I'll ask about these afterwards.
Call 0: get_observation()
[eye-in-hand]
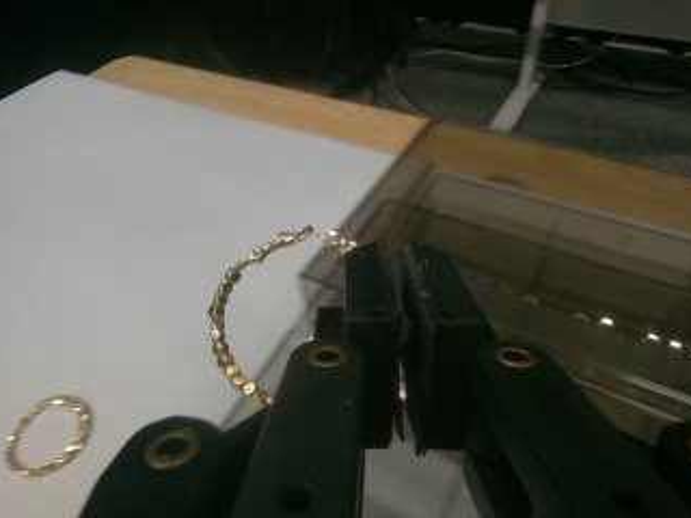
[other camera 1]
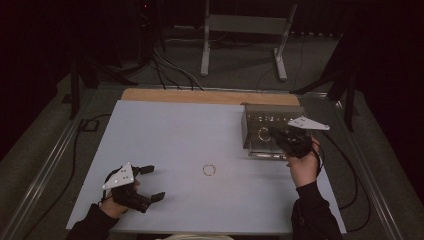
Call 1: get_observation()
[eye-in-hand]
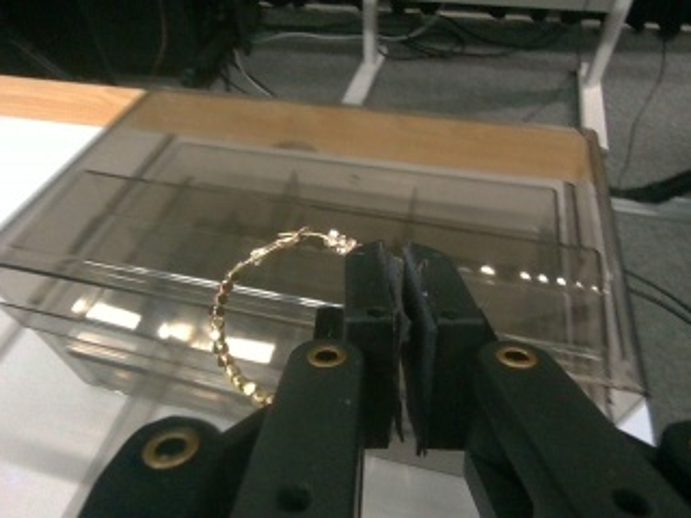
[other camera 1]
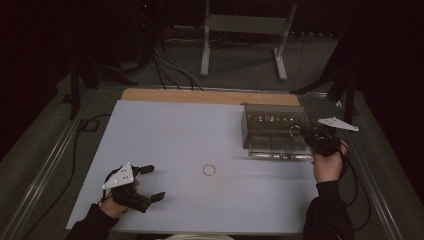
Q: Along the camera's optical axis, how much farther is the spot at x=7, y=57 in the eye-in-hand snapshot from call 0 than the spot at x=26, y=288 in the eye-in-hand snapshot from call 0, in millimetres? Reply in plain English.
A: The extra depth of the spot at x=7, y=57 in the eye-in-hand snapshot from call 0 over the spot at x=26, y=288 in the eye-in-hand snapshot from call 0 is 740 millimeters.
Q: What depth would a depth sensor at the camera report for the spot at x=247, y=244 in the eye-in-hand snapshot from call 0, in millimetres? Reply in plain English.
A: Relative to the camera, the spot at x=247, y=244 in the eye-in-hand snapshot from call 0 sits at a depth of 348 millimeters.
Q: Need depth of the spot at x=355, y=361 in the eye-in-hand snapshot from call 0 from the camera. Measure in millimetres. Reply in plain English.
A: From where the picture was taken, the spot at x=355, y=361 in the eye-in-hand snapshot from call 0 is about 71 millimeters away.
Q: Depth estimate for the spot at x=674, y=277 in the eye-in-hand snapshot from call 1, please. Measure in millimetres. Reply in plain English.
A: The spot at x=674, y=277 in the eye-in-hand snapshot from call 1 appears at a camera distance of 1080 millimeters.
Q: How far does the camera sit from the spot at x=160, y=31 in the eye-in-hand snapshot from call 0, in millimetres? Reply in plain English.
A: The spot at x=160, y=31 in the eye-in-hand snapshot from call 0 sits 1473 millimeters from the camera.
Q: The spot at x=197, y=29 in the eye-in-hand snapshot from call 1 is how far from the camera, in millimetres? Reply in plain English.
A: The spot at x=197, y=29 in the eye-in-hand snapshot from call 1 has a depth from the camera of 1526 millimeters.
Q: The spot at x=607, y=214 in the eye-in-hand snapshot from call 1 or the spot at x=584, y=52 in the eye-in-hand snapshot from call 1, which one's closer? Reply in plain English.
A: Of the spot at x=607, y=214 in the eye-in-hand snapshot from call 1 and the spot at x=584, y=52 in the eye-in-hand snapshot from call 1, the one nearer the lens is the spot at x=607, y=214 in the eye-in-hand snapshot from call 1.
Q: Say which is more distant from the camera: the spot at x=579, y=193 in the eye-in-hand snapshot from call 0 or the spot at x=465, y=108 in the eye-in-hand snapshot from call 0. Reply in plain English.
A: Between the spot at x=579, y=193 in the eye-in-hand snapshot from call 0 and the spot at x=465, y=108 in the eye-in-hand snapshot from call 0, the more distant from the lens is the spot at x=465, y=108 in the eye-in-hand snapshot from call 0.
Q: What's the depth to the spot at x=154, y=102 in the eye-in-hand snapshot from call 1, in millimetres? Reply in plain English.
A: Seen from the camera, the spot at x=154, y=102 in the eye-in-hand snapshot from call 1 lies at a depth of 254 millimeters.
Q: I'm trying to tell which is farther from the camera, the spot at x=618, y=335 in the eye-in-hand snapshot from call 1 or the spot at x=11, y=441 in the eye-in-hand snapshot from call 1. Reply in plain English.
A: Checking the spot at x=618, y=335 in the eye-in-hand snapshot from call 1 against the spot at x=11, y=441 in the eye-in-hand snapshot from call 1, the farther from the camera turns out to be the spot at x=11, y=441 in the eye-in-hand snapshot from call 1.
